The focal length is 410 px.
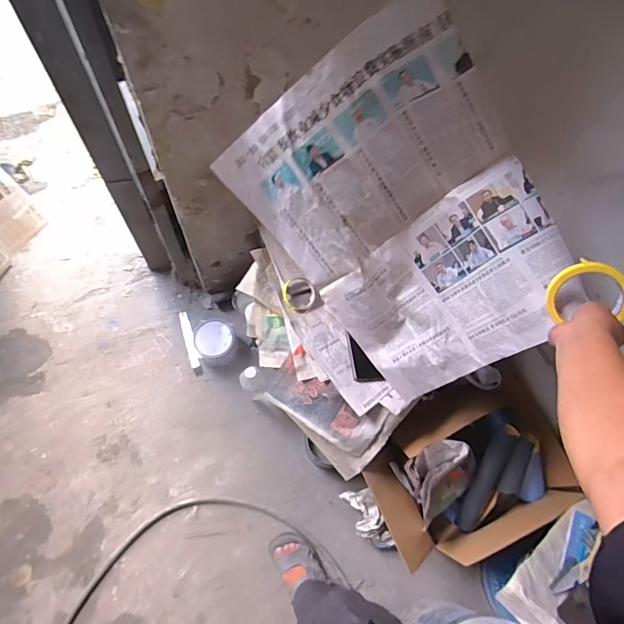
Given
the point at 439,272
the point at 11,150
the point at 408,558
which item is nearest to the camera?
the point at 439,272

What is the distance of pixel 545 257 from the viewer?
0.605 m

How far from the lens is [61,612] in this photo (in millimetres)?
1116

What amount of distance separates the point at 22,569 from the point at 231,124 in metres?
1.300

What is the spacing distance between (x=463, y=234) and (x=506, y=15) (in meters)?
0.463

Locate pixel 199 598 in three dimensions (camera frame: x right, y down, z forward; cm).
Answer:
(-31.2, 79.2, 114.5)

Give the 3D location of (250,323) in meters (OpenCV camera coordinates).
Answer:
(-0.165, 0.030, 1.108)

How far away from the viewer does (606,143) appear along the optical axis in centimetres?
69.3

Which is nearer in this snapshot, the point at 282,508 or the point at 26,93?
the point at 282,508

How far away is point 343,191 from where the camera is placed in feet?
2.087

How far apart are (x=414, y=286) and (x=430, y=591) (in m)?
0.956

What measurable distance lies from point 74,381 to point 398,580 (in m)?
1.182

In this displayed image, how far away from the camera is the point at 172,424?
52.03 inches

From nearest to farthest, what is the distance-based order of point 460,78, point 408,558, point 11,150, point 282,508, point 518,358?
point 460,78 → point 408,558 → point 518,358 → point 282,508 → point 11,150

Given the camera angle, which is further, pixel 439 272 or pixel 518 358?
pixel 518 358

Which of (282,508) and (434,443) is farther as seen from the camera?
(282,508)

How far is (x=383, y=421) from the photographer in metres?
0.986

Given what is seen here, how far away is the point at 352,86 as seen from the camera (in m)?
0.561

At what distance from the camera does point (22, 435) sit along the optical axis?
4.212 feet

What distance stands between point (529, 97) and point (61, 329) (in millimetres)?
1519

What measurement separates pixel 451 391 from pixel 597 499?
81.6 centimetres

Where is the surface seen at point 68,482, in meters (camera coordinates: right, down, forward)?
(-0.733, 0.514, 1.246)

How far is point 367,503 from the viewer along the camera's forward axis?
1243mm
